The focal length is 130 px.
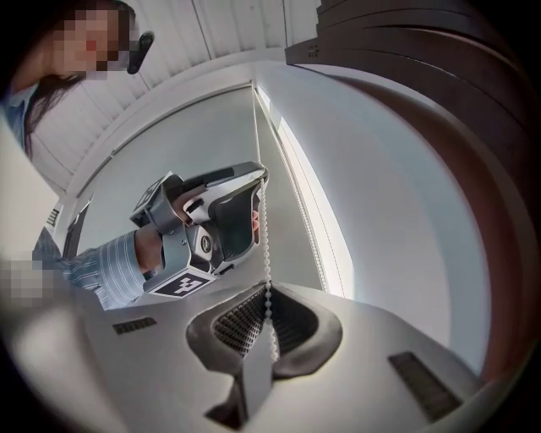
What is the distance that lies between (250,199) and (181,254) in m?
0.10

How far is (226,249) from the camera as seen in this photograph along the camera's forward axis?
0.453 ft

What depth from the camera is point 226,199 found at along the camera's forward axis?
0.14 metres

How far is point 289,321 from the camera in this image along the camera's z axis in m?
0.07

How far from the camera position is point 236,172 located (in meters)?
0.14

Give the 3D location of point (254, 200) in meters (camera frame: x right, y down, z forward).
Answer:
(-0.020, -0.019, 0.160)

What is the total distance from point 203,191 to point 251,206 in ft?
0.19

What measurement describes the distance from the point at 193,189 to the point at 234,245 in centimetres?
7.7

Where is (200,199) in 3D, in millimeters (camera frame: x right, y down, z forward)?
(-75, -17, 127)

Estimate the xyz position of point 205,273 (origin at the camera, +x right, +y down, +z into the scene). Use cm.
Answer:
(-6.3, 5.7, 11.2)

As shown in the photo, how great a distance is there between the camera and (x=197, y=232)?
0.10m

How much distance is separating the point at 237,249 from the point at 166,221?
7.8cm

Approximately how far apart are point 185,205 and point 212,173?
46 millimetres

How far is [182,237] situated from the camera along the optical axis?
3.88 inches

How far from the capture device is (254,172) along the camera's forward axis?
0.14 meters

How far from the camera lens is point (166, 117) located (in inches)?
33.08

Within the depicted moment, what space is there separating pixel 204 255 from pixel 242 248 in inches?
1.73

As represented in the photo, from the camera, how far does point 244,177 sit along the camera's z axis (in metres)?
0.14
